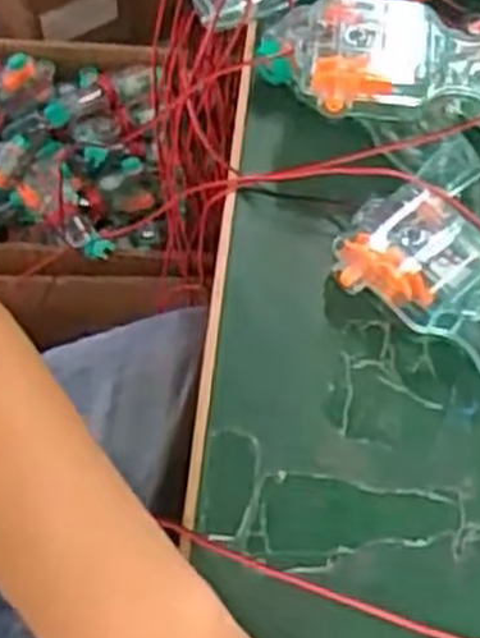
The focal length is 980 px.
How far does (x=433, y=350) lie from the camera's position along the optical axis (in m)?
0.415

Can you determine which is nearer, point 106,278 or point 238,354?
point 238,354

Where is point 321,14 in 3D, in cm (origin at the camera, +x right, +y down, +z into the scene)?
(3.8, -14.1, 44.0)

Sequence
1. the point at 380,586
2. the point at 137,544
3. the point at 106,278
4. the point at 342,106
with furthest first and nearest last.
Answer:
the point at 106,278, the point at 342,106, the point at 380,586, the point at 137,544

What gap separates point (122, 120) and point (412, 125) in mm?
640

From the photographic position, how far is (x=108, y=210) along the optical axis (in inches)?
41.21

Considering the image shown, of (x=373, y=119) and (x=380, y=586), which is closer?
(x=380, y=586)

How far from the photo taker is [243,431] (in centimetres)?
40.1

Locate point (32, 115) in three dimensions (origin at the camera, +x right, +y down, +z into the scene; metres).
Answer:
(-0.224, -0.221, 1.056)

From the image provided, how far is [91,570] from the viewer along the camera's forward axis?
33.4 centimetres

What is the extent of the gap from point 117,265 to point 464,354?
570mm

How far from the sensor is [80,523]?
1.117 ft

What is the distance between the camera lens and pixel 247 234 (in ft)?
1.481

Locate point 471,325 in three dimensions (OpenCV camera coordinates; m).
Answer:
(0.095, 0.002, 0.399)

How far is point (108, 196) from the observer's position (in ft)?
3.413

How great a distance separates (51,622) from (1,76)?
0.828 metres

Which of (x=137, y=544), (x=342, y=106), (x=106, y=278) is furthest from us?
(x=106, y=278)

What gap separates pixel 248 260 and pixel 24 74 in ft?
2.254

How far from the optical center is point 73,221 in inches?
39.40

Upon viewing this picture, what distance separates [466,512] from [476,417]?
38 mm

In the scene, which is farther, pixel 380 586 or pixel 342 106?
pixel 342 106

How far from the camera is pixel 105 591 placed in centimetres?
33.2

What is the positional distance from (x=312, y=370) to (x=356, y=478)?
0.160 ft
